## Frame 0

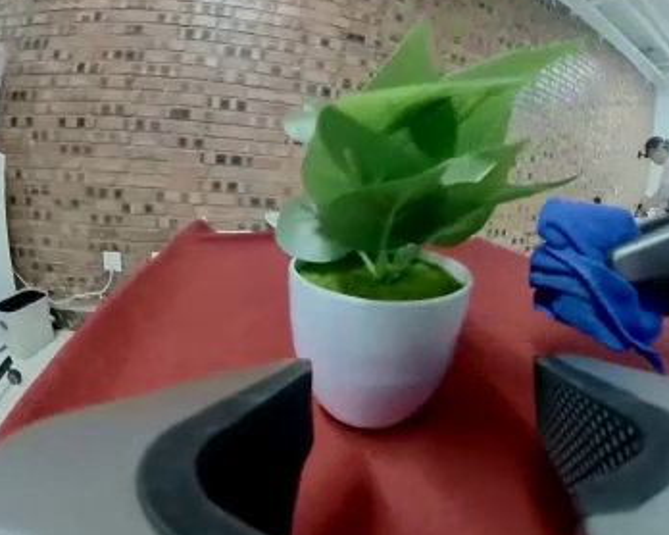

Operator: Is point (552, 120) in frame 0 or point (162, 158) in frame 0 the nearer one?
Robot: Point (162, 158) in frame 0
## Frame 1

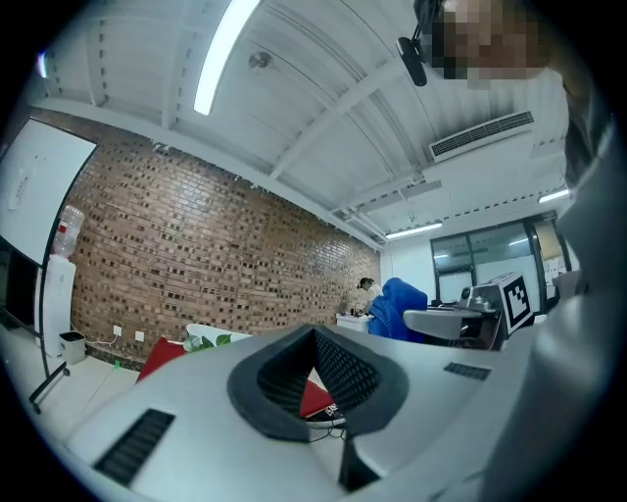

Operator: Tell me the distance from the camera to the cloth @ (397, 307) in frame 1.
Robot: 0.19 m
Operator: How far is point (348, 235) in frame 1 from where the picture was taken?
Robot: 3.62 m
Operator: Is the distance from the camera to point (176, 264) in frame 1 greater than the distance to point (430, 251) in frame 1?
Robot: No
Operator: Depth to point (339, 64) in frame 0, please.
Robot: 1.37 m
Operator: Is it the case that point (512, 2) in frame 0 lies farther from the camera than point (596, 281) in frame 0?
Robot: Yes
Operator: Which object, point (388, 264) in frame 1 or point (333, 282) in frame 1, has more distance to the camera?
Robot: Point (388, 264) in frame 1
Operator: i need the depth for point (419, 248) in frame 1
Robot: 3.86 m
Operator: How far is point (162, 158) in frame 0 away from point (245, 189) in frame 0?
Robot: 0.45 m
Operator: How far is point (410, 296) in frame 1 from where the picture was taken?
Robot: 0.20 m
